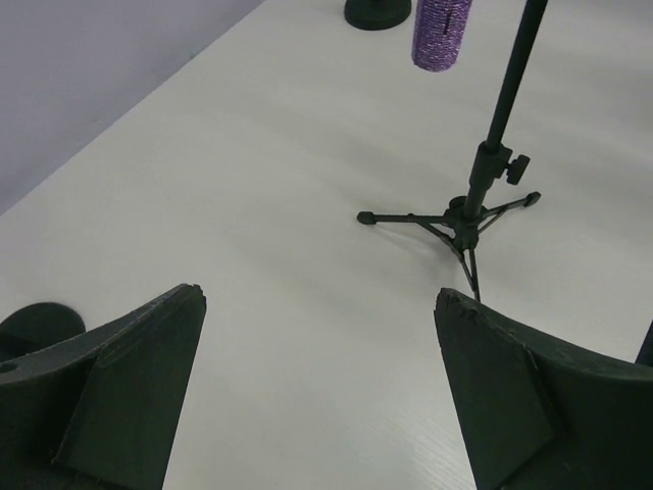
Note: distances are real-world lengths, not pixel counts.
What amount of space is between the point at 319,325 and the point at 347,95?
1.090 feet

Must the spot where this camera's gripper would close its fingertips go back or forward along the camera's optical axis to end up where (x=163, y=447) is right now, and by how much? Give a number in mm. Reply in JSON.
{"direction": "back", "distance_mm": 36}

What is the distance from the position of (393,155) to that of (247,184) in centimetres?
18.5

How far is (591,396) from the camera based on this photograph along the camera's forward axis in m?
0.064

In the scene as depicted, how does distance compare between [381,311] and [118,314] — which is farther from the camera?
[118,314]

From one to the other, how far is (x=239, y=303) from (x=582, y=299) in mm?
340

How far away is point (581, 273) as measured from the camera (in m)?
0.393

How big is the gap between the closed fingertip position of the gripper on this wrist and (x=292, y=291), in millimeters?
277

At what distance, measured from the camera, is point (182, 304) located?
0.417 ft

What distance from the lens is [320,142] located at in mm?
521

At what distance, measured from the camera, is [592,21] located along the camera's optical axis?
572 millimetres

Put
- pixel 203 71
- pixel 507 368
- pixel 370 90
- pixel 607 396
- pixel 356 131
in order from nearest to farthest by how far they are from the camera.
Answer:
1. pixel 607 396
2. pixel 507 368
3. pixel 356 131
4. pixel 370 90
5. pixel 203 71

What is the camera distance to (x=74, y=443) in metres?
0.073

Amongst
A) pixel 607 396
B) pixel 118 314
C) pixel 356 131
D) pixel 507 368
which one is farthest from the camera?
pixel 356 131

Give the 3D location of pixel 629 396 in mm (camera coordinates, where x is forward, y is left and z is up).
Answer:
(56, -43, -21)

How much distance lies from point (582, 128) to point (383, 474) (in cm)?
45.0

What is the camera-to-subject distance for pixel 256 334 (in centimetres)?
40.4

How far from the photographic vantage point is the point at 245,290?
1.410 feet

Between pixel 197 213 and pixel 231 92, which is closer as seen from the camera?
pixel 197 213

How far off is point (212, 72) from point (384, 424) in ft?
1.827

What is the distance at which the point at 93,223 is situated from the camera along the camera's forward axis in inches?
19.77

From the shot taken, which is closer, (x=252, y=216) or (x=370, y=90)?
(x=252, y=216)

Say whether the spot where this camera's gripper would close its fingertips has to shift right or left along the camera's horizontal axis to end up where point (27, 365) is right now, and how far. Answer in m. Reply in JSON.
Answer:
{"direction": "left", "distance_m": 0.053}

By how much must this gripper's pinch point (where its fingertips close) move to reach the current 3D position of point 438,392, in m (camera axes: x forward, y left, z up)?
(0.207, -0.102, -0.112)

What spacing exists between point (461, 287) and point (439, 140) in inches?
7.83

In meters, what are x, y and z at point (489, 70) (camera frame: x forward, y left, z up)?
(0.548, -0.223, 0.243)

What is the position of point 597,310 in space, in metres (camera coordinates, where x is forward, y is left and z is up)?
(0.374, -0.255, -0.060)
